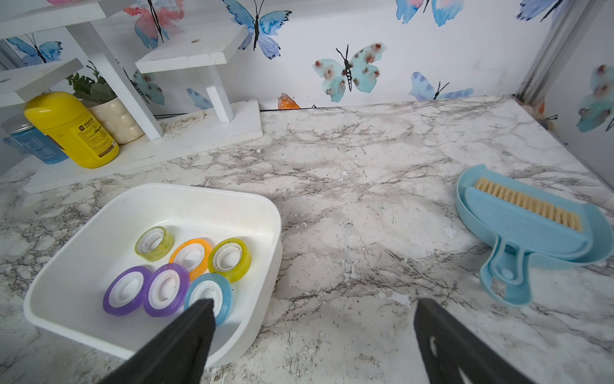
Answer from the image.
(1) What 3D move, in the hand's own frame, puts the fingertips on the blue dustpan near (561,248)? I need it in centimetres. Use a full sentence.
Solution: Measured from the fingertips in the tool frame, the blue dustpan near (561,248) lies 26.0 centimetres right, 6.1 centimetres down and 11.3 centimetres forward.
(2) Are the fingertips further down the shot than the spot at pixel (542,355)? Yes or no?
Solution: No.
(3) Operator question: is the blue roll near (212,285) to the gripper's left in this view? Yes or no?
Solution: yes
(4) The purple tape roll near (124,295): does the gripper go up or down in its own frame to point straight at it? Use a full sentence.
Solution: In the tool frame, pointing straight at the purple tape roll near (124,295) requires the gripper to move down.
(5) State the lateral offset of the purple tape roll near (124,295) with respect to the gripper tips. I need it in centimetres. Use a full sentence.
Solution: The left/right displacement of the purple tape roll near (124,295) relative to the tool tip is 23.0 centimetres left.
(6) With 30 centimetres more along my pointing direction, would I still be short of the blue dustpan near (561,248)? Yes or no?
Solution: no
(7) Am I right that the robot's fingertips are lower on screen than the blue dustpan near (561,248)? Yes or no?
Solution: Yes.
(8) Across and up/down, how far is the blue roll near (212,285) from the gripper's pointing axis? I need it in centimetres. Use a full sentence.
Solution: In the end effector's frame, pointing the fingers straight at the blue roll near (212,285) calls for a shift of 10.9 centimetres left and 10.7 centimetres down.
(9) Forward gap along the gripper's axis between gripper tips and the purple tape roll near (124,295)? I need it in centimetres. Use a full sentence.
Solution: In the pointing direction, the distance still to close between the jaws and the purple tape roll near (124,295) is 12.0 centimetres.
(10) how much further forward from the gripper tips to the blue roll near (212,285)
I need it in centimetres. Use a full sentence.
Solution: The forward offset of the blue roll near (212,285) from the gripper's fingertips along the gripper's pointing direction is 10.6 centimetres.
